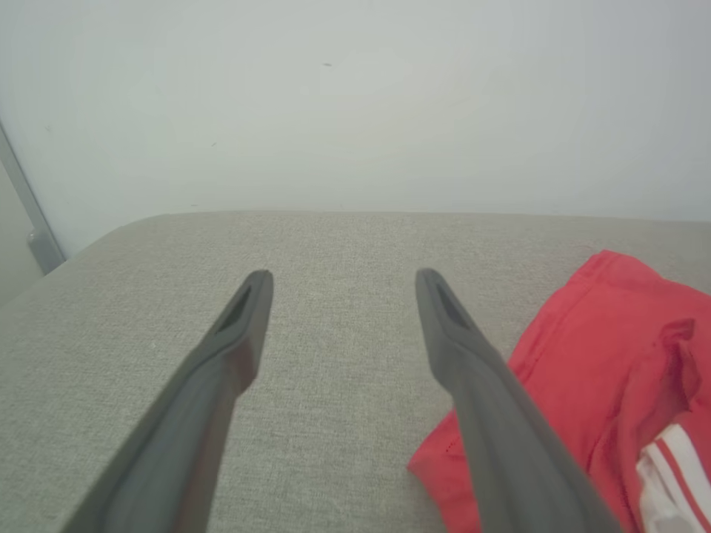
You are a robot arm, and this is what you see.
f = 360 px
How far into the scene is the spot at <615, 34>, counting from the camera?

Maybe 0.465 m.

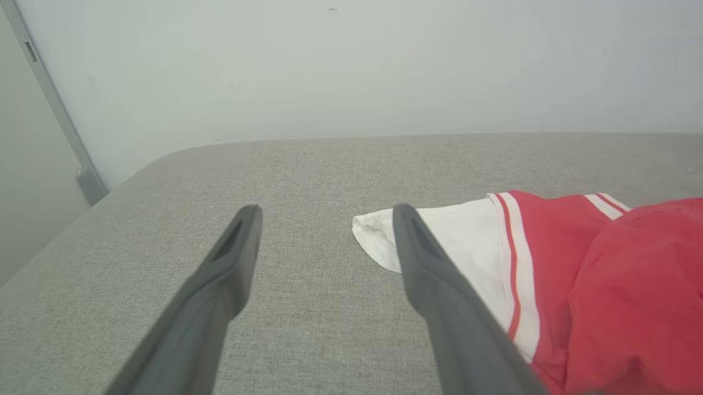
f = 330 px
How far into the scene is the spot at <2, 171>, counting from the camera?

Maybe 0.557 m.

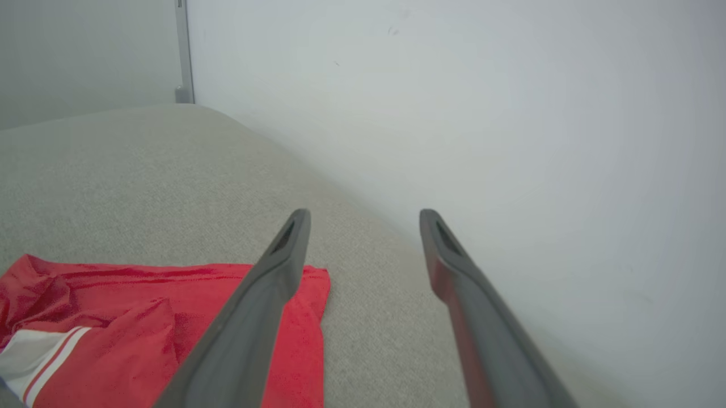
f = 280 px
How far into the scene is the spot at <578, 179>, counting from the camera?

Maybe 0.388 m.

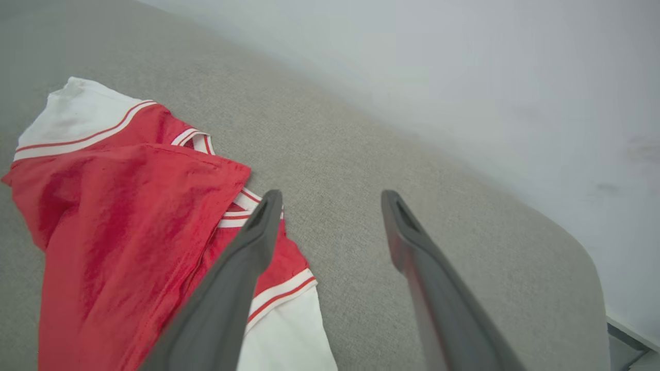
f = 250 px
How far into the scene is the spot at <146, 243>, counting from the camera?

Maybe 0.223 m.

